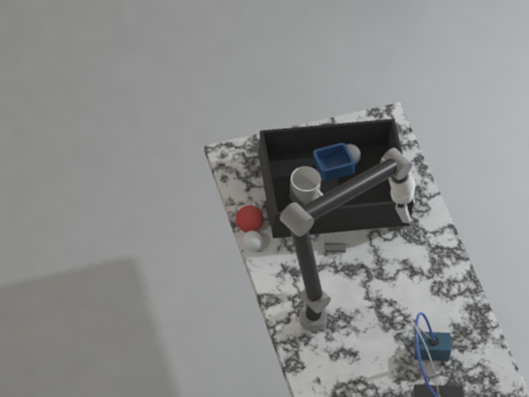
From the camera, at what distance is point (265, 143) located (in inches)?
193.11

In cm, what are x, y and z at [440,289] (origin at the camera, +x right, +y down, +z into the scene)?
(49.8, 25.8, 471.7)

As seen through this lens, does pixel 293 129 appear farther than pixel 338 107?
No

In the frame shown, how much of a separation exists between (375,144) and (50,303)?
124.5cm

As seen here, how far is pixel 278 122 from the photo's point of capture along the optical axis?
593.2 centimetres

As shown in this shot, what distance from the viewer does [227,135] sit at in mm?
5891

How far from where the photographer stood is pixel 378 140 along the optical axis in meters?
4.972

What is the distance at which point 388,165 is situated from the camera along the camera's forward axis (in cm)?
432.2

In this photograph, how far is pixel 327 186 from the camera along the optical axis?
4.903 meters

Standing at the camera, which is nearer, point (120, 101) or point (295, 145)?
point (295, 145)

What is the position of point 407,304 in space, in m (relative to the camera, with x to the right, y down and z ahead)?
(0.402, 0.298, 4.685)

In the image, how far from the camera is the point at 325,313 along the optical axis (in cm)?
461.7

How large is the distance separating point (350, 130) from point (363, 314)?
0.582m

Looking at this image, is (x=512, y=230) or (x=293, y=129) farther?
(x=512, y=230)

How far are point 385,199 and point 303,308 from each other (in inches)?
18.37

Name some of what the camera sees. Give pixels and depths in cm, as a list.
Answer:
- block (335,247): 476.8 cm
- tray (334,161): 485.8 cm

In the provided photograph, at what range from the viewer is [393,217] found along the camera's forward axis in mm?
4795

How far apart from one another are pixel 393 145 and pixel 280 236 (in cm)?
44.4
